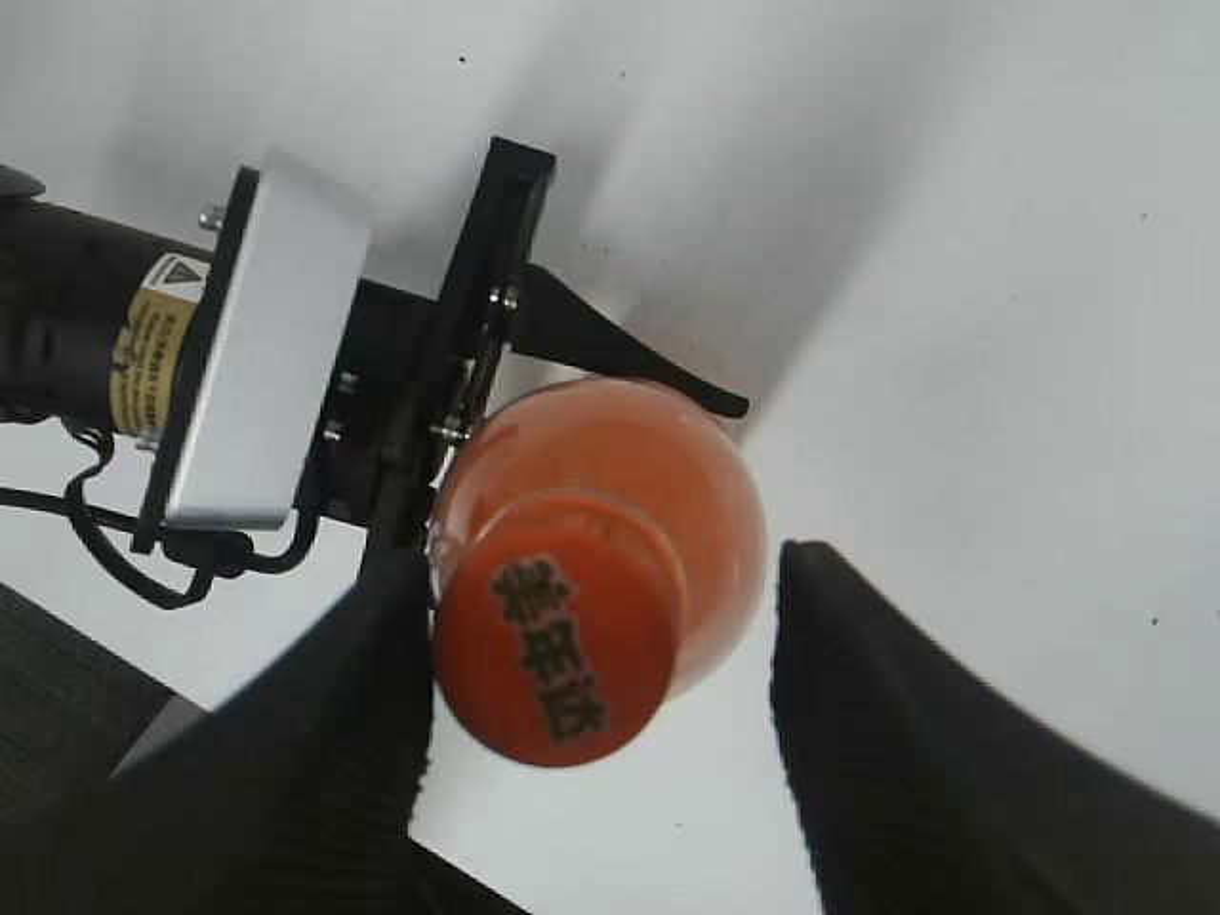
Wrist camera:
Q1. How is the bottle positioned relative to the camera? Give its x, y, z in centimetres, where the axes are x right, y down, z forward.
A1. (-0.2, 1.4, 11.0)

